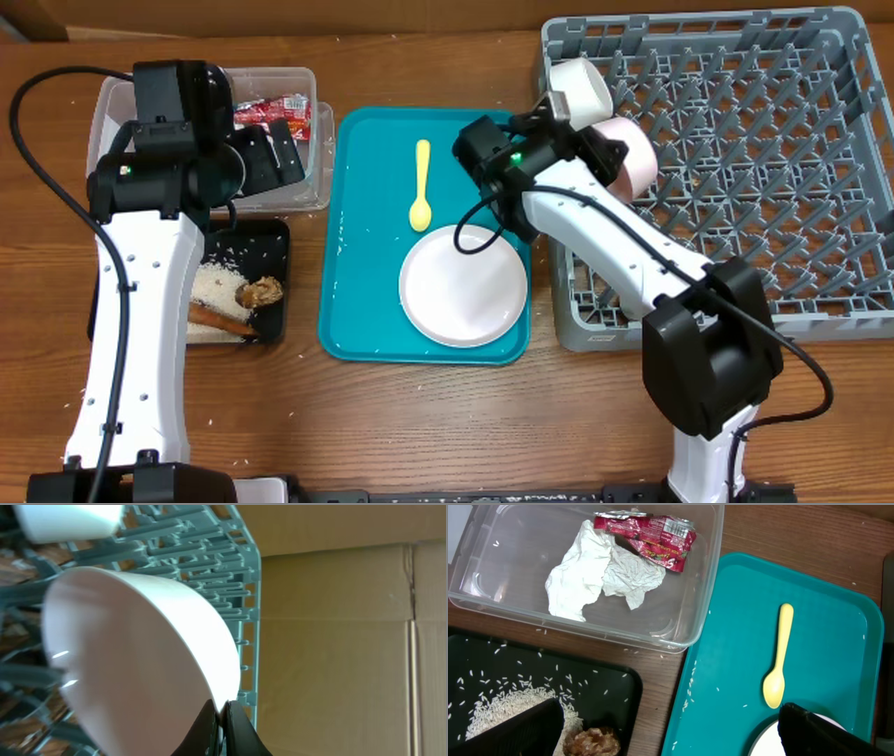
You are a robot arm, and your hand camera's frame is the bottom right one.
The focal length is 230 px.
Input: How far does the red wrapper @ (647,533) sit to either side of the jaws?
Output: 3.3 cm left.
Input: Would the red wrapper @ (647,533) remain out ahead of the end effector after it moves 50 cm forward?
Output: No.
